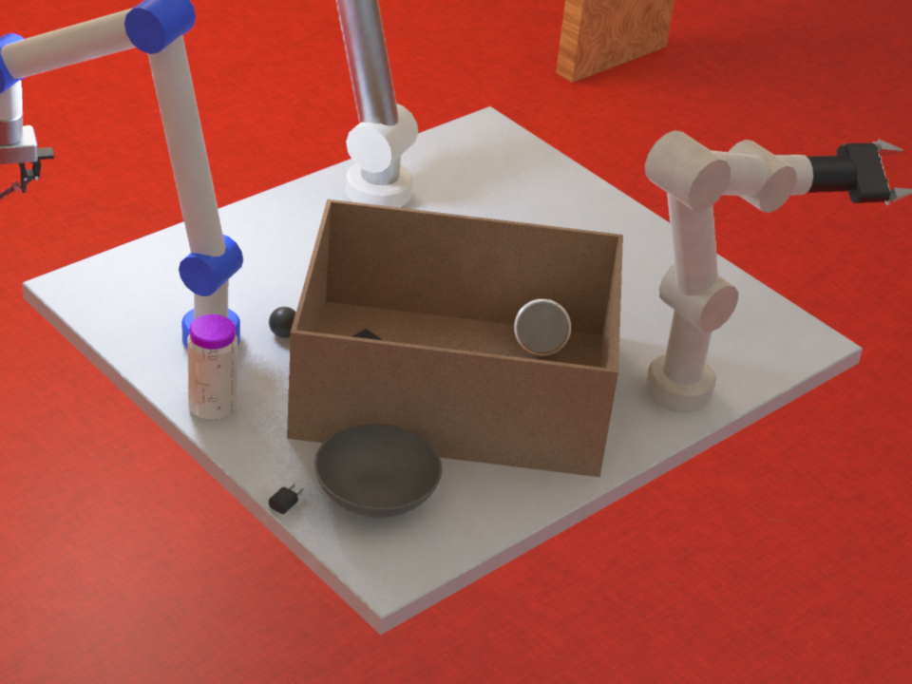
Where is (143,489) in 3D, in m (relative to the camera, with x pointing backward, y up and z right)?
(-3.322, -0.268, -0.567)

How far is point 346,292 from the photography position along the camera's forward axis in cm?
253.9

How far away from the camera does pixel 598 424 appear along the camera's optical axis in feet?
7.416

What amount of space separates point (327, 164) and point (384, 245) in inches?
70.30

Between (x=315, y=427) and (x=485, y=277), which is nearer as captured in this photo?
(x=315, y=427)

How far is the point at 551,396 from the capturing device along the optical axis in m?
2.241

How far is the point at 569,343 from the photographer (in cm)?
252.3

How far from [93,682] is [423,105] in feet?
6.459

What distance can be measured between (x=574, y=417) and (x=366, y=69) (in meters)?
0.675

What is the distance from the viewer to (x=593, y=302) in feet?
8.239

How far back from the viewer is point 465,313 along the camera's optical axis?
2.542m

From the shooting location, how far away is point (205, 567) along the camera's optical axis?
3.179 metres

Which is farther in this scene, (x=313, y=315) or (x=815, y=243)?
(x=815, y=243)

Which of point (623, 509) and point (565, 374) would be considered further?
point (623, 509)

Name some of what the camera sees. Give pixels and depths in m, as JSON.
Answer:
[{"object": "jar", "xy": [542, 327], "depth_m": 2.357}, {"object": "ball", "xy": [281, 321], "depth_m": 2.456}]

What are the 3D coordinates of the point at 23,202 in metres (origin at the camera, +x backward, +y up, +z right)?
(-4.013, 0.305, -0.949)

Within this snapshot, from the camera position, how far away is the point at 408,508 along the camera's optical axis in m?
2.181

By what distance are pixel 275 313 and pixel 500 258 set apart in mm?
312
